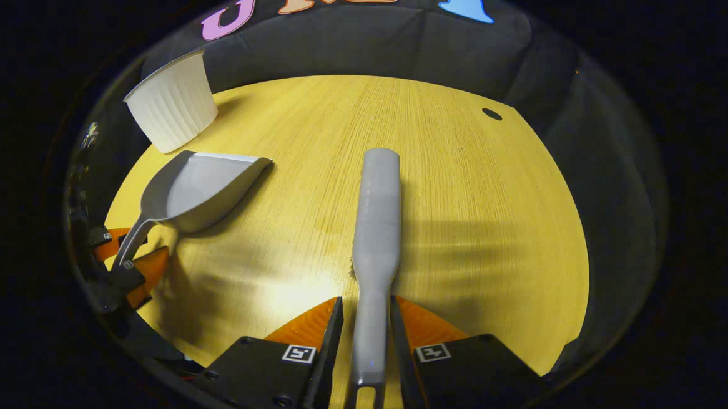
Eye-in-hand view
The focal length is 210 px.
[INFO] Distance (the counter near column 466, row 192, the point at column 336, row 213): 14.8 cm.
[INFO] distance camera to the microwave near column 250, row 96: No microwave visible.
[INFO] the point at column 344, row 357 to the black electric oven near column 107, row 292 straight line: Not in view.
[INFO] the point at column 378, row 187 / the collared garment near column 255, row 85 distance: Not in the image.
